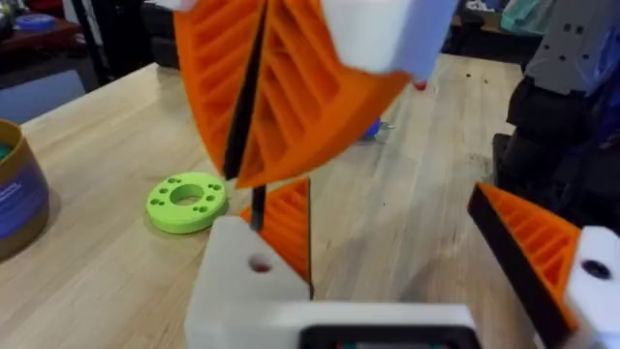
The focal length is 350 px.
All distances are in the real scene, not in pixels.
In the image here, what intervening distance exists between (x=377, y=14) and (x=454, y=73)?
2.584ft

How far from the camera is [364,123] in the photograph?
0.110 metres

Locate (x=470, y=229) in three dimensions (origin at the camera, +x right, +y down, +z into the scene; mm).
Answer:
(186, 58, 402)

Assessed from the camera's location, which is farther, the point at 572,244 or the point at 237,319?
the point at 572,244

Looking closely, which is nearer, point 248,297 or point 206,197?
point 248,297

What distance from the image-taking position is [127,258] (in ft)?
1.163

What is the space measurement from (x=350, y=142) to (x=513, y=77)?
2.710ft

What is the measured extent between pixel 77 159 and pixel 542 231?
0.537 meters

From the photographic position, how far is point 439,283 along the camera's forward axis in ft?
1.121

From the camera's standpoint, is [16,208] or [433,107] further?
[433,107]

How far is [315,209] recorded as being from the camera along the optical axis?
419 millimetres

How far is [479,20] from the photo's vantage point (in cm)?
159.9

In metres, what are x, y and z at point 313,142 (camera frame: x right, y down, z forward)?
(0.002, -0.011, 0.113)

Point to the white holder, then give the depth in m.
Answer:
(242, 281), 0.103 m

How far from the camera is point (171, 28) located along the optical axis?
2.300 feet

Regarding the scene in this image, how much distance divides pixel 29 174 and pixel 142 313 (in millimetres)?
181

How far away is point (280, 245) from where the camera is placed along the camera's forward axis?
122mm

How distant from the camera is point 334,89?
108 millimetres
